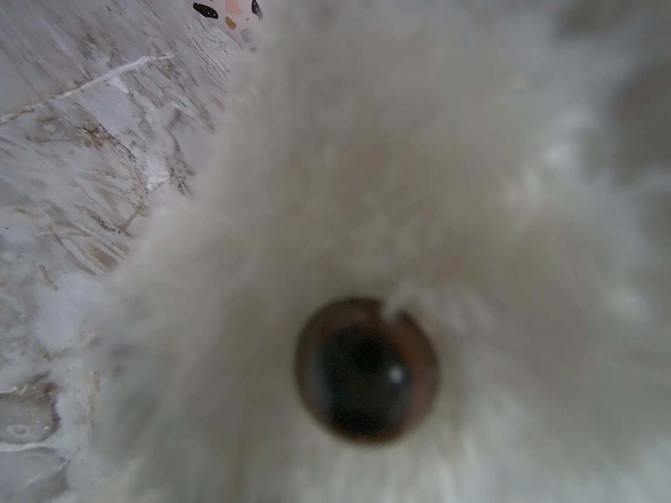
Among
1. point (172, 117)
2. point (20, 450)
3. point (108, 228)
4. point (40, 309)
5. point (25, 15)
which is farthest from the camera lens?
point (172, 117)

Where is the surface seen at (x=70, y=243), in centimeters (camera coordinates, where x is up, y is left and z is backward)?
(0.6, 19.2, -21.9)

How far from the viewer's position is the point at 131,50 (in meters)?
0.349

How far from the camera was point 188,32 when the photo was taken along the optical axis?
0.462 metres

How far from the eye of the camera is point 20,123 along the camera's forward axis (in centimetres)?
22.6

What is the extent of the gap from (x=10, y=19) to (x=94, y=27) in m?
0.080

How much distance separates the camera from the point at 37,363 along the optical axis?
7.13 inches

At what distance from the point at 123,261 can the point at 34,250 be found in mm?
51

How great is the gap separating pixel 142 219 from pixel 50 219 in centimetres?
6.2

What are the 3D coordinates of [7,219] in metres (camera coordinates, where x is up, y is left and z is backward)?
(0.020, 0.213, -0.198)

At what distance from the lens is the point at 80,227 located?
22.9cm

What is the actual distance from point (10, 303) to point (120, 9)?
363 millimetres

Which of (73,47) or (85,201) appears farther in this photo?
(73,47)

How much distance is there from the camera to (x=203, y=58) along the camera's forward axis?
0.465 meters

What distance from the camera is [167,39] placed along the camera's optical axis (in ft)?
1.350

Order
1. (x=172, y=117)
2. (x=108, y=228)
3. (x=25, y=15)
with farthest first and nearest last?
(x=172, y=117)
(x=25, y=15)
(x=108, y=228)

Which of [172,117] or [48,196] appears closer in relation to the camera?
[48,196]

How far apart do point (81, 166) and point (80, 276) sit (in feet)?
0.307

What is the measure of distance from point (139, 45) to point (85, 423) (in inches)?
15.32

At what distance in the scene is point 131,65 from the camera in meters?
0.338

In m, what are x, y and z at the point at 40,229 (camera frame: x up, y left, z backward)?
(0.015, 0.203, -0.209)

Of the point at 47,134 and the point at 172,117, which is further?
the point at 172,117

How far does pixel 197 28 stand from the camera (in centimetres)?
48.9
